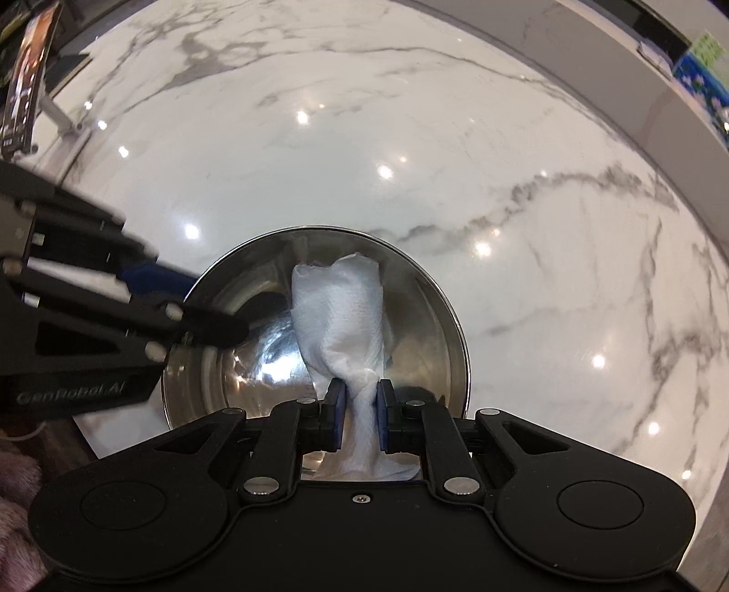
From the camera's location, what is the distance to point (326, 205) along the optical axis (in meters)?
0.233

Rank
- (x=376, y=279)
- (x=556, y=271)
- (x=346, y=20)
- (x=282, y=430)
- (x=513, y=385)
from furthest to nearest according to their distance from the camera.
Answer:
1. (x=346, y=20)
2. (x=556, y=271)
3. (x=513, y=385)
4. (x=376, y=279)
5. (x=282, y=430)

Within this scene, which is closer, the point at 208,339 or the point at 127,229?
the point at 208,339

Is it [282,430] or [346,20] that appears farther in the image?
[346,20]

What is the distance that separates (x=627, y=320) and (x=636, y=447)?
10.7cm

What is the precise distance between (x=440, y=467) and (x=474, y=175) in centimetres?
24.2

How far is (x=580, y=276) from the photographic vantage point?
0.750ft

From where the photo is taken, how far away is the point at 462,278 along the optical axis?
8.76 inches

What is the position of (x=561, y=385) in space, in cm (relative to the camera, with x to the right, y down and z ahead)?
(13.9, 5.5, 20.5)

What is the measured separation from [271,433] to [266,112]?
0.916 ft

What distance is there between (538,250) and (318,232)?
0.583 ft

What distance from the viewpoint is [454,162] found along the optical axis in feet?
0.821

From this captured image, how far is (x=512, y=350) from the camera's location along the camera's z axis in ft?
0.690

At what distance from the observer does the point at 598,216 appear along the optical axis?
24.7 cm

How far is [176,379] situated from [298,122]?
0.230m

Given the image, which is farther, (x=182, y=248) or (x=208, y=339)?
(x=182, y=248)

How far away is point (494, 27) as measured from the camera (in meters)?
0.909

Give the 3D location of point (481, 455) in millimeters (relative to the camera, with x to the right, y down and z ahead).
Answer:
(31, 39, 80)

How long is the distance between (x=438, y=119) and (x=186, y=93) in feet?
0.838

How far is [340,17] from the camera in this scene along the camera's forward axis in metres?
0.318

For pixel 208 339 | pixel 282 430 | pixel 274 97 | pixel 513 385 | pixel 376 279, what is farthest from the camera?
pixel 274 97

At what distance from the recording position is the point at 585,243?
0.780 ft

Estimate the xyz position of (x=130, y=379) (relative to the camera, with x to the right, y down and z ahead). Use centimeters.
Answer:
(-6.4, 2.0, 7.7)
